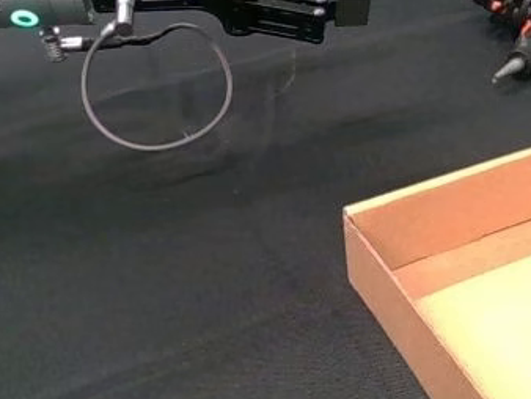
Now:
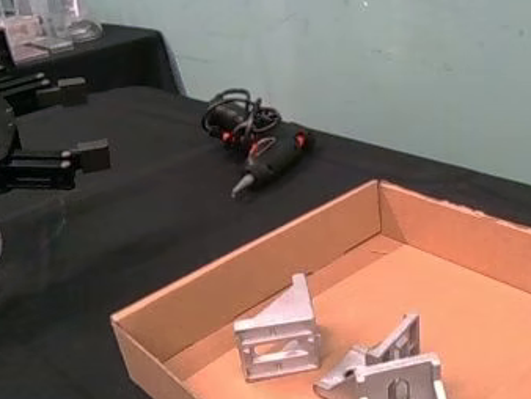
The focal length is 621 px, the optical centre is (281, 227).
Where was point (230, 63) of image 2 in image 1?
out of view
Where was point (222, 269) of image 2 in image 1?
[485, 176]
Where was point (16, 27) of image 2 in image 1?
out of view
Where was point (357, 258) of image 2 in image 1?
out of view
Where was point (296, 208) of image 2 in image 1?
out of view
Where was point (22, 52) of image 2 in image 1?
out of view
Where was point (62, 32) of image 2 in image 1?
out of view
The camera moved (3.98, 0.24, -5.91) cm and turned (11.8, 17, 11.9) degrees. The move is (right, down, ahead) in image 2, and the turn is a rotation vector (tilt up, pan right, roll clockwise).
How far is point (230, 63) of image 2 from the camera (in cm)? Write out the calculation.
Match in image 1: out of view, so can't triangulate
Estimated depth ≈ 121.1 cm
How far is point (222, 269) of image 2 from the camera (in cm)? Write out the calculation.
Match in image 1: (485, 176)
Lens distortion: small
With the camera's turn undone = (485, 176) rotated by (-11.8, -17, -11.9) degrees = (293, 283)
Disparity in x = 293 - 222 = 71 px
Pixels from centre = 293 - 281 = 12 px
Depth = (focal length · move right - pixels from centre · move ahead) / disparity = (621 · 3.98 - 12 · (-5.91)) / 71 = (2471.58 - (-70.92)) / 71 = 2542.5 / 71 = 35.8 cm
